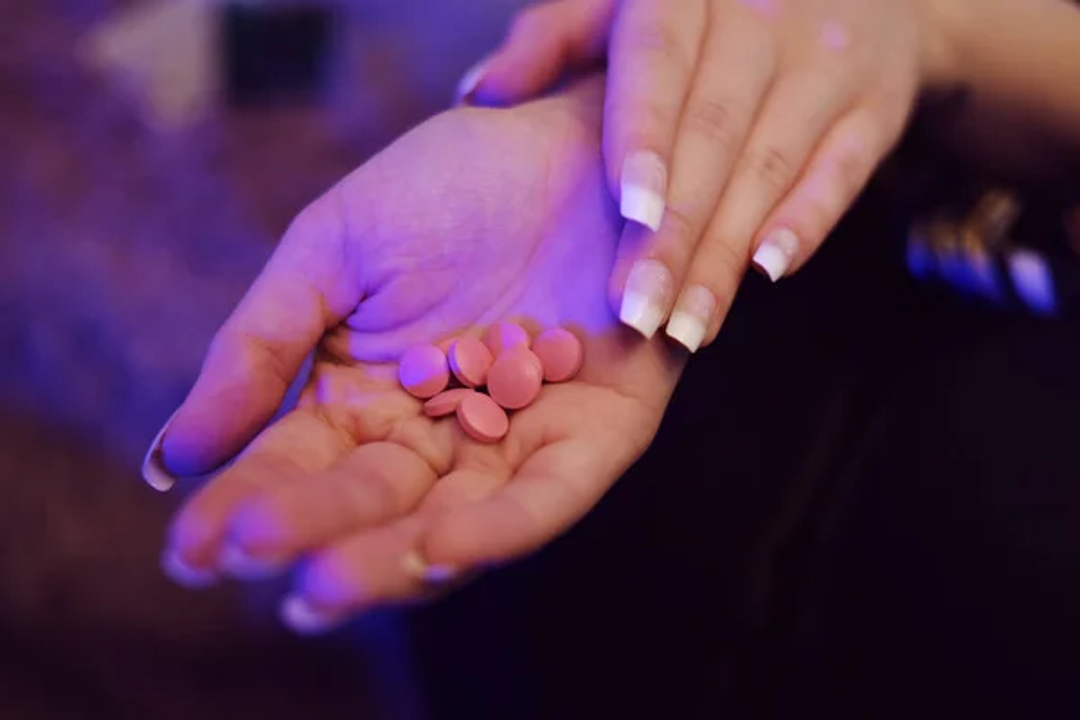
**How far back from the lens is the pile of pills near (488, 373) in cm? Roughly is fine.**
The camera is 30 centimeters from the pile of pills near (488, 373).

**So how long's the pile of pills near (488, 373) in cm? Roughly is fine.**
Roughly 4 centimeters at its longest.

